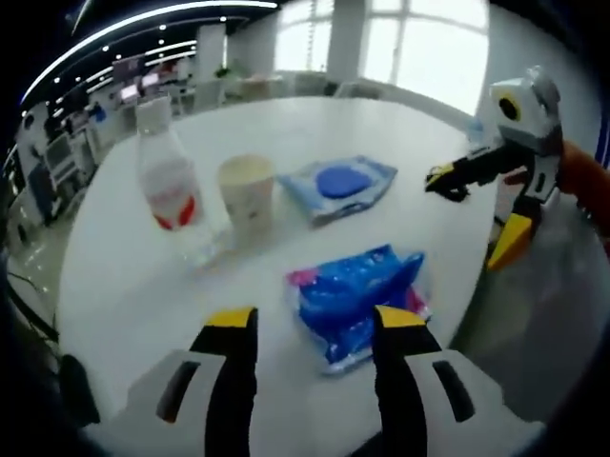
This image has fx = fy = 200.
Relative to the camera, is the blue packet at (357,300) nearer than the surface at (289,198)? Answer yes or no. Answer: yes
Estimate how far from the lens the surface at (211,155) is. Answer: 40.4 cm
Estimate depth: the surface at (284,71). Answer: 322.6 cm
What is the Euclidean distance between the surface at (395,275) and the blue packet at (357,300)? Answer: 4.3 cm
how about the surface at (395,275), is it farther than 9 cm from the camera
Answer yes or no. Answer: yes
